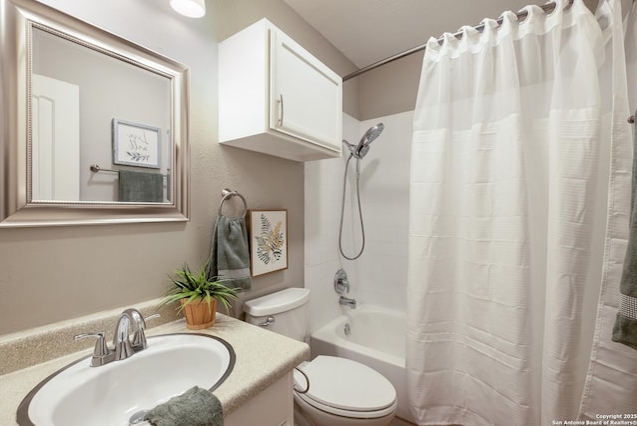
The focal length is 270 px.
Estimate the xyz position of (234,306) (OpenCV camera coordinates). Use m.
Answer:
(-0.40, 0.44, 1.28)

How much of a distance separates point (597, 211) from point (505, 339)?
2.07 ft

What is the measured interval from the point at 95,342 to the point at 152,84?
2.88 feet

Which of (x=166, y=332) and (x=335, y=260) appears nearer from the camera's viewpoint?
(x=166, y=332)

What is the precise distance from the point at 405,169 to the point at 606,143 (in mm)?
1138

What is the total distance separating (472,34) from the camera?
1.27 meters

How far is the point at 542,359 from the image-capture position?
3.68 feet

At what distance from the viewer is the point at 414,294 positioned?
1.35 meters

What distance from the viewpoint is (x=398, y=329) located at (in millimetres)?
2052

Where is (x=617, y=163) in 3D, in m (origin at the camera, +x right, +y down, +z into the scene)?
(1.07, -0.18, 0.97)

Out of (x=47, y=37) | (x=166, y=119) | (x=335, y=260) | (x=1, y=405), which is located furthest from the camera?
(x=335, y=260)

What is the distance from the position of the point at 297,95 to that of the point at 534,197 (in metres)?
1.13

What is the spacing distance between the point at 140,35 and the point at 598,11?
178 cm

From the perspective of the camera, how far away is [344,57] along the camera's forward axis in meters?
2.09

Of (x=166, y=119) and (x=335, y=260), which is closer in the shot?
(x=166, y=119)

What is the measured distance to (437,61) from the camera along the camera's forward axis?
52.9 inches

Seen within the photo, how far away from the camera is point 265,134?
1.05 m

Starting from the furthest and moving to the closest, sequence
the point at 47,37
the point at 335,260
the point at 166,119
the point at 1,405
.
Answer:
the point at 335,260 → the point at 166,119 → the point at 47,37 → the point at 1,405

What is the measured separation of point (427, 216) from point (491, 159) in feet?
1.21

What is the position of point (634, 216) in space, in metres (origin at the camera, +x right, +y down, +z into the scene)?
(0.93, 0.01, 0.80)

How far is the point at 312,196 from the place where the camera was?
1776 millimetres

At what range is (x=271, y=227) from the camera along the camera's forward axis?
4.65 feet
